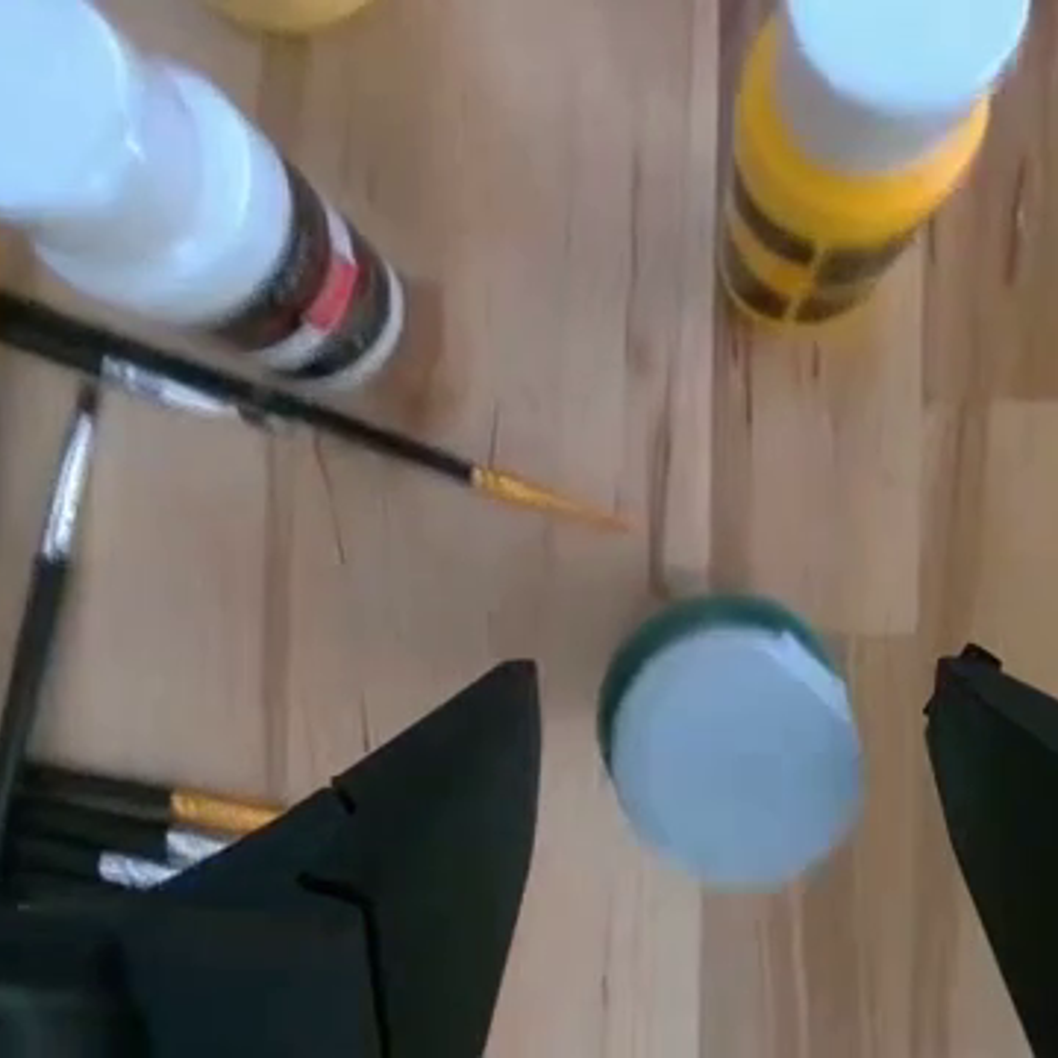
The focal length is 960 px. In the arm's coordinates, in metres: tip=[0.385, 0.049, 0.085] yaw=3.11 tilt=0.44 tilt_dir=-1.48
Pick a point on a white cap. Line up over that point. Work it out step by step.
White cap: at (730, 750)
Spot straight below the gripper: (753, 693)
Gap right in the image: about -0.003 m
Gap up in the image: about -0.005 m
Image right, in the arm's axes = (cos(yaw), sin(yaw)) = (cos(3.11), sin(3.11)) = (-1.000, 0.032)
Image up, in the arm's axes = (-sin(yaw), cos(yaw)) = (-0.032, -1.000)
Move = gap right * image right + gap up * image up = -0.003 * (-1.000, 0.032) + (-0.005) * (-0.032, -1.000) = (0.003, 0.005) m
Goal = tip + move = (0.385, 0.049) + (0.003, 0.005) = (0.388, 0.054) m
Length of the move = sqrt(0.003^2 + 0.005^2) = 0.006 m
Lined up already (within 0.02 m)? 0.006 < 0.02, so yes
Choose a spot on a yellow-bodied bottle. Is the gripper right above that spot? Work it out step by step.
Yellow-bodied bottle: at (862, 148)
Spot straight below the gripper: (753, 693)
Gap right in the image: about 0.013 m
Gap up in the image: about 0.065 m
Image right, in the arm's axes = (cos(yaw), sin(yaw)) = (cos(3.11), sin(3.11)) = (-1.000, 0.032)
Image up, in the arm's axes = (-sin(yaw), cos(yaw)) = (-0.032, -1.000)
Move = gap right * image right + gap up * image up = 0.013 * (-1.000, 0.032) + 0.065 * (-0.032, -1.000) = (-0.015, -0.065) m
Goal = tip + move = (0.385, 0.049) + (-0.015, -0.065) = (0.370, -0.016) m
Length of the move = sqrt((-0.015)^2 + (-0.065)^2) = 0.067 m
Lined up (within 0.02 m)? 0.067 >= 0.02, so no
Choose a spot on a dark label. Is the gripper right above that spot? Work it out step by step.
Dark label: at (312, 271)
Spot straight below the gripper: (753, 693)
Gap right in the image: about -0.069 m
Gap up in the image: about 0.064 m
Image right, in the arm's axes = (cos(yaw), sin(yaw)) = (cos(3.11), sin(3.11)) = (-1.000, 0.032)
Image up, in the arm's axes = (-sin(yaw), cos(yaw)) = (-0.032, -1.000)
Move = gap right * image right + gap up * image up = -0.069 * (-1.000, 0.032) + 0.064 * (-0.032, -1.000) = (0.067, -0.066) m
Goal = tip + move = (0.385, 0.049) + (0.067, -0.066) = (0.452, -0.017) m
Length of the move = sqrt(0.067^2 + (-0.066)^2) = 0.094 m
Lined up (within 0.02 m)? 0.094 >= 0.02, so no
